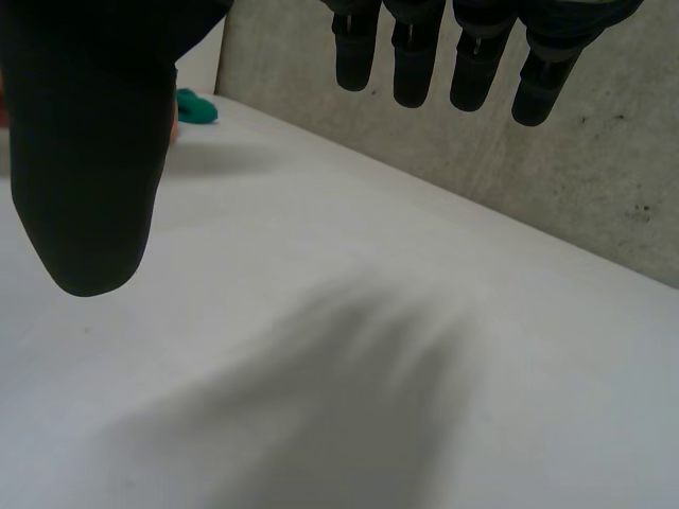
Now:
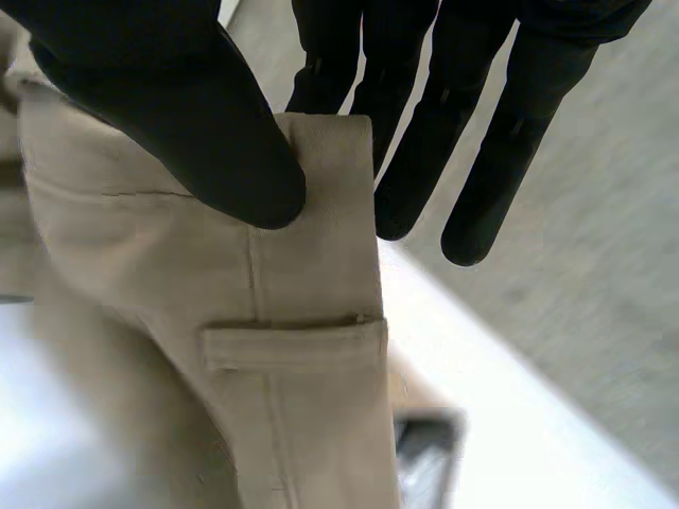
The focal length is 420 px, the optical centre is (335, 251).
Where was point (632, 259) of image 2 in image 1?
out of view
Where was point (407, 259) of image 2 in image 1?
[492, 212]
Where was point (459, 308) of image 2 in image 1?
[574, 249]
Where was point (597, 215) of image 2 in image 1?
out of view
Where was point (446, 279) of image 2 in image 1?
[544, 222]
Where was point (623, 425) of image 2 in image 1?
out of view
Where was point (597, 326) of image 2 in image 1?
out of view
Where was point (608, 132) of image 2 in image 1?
out of view
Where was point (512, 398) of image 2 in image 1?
out of view
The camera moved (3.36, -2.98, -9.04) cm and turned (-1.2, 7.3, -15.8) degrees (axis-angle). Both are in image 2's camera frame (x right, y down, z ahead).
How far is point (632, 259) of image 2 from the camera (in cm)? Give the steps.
In image 1: out of view, so can't triangulate
Depth: about 57.8 cm
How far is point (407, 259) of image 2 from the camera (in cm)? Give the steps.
In image 1: (492, 212)
Lens distortion: small
Without the rotation = (492, 212) rotated by (1.2, -7.3, 15.8) degrees = (440, 240)
Shift in x = 440 - 407 = 33 px
Pixels from centre = 440 - 335 = 105 px
Depth = (focal length * move right - pixels from centre * move ahead) / shift = (420 * 3.36 - 105 * (-9.04)) / 33 = (1411.2 - (-949.2)) / 33 = 2360.4 / 33 = 71.5 cm
